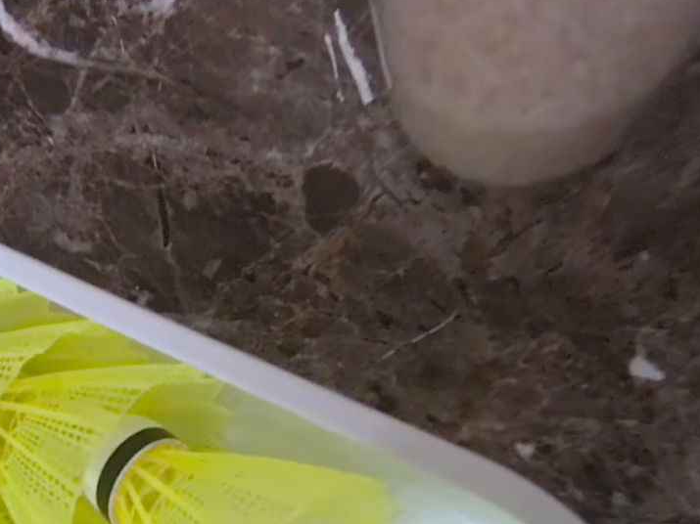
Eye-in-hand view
Query: So how far away from us is pixel (289, 395) in this picture in cm? Return JSON.
Result: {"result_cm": 11.4}
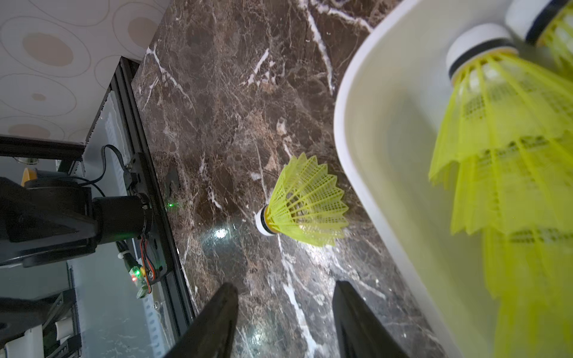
Query: So how far away from us is pixel (381, 68) in this picture in cm? Return JSON.
Result: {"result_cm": 10.3}
